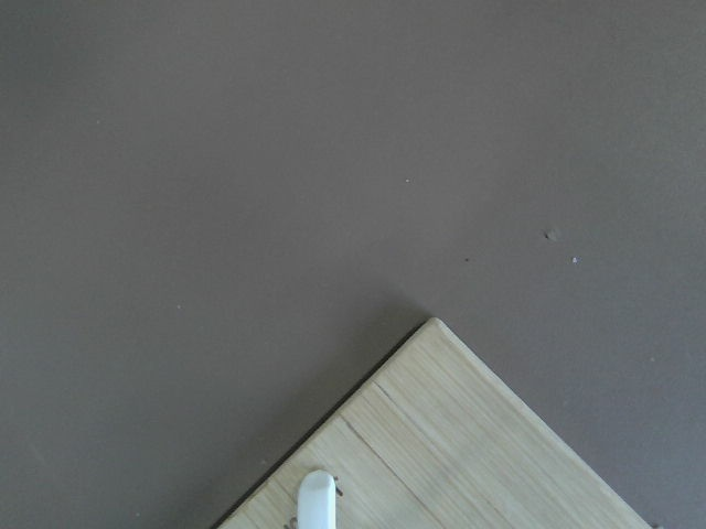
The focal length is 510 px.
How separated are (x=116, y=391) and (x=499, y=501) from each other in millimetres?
205

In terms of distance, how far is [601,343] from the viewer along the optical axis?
0.775 feet

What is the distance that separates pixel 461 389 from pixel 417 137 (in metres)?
0.12

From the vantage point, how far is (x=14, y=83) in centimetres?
30.5

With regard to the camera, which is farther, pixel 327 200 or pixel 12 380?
pixel 12 380

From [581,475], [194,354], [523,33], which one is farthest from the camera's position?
[194,354]

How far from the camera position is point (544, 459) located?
0.22 metres

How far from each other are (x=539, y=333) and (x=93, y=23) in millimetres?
301

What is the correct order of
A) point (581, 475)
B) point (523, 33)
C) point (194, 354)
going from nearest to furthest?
1. point (581, 475)
2. point (523, 33)
3. point (194, 354)

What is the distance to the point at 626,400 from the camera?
23.3cm

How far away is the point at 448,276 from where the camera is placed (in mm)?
251

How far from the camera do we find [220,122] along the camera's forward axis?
0.28 metres

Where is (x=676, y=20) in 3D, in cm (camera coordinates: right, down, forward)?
(15.1, -11.4, 23.8)

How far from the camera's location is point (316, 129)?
268mm

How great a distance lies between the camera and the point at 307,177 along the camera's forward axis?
0.877 ft

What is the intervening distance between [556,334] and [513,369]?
26mm

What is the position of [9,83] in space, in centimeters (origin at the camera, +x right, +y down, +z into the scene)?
(-20.8, -10.8, 30.5)

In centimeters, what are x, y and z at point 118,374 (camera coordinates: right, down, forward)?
(-13.0, 6.1, 28.1)

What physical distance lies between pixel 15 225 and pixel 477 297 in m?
0.27

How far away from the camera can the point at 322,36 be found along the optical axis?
27.0cm

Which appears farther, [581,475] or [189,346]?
[189,346]

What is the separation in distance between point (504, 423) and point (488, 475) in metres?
0.02
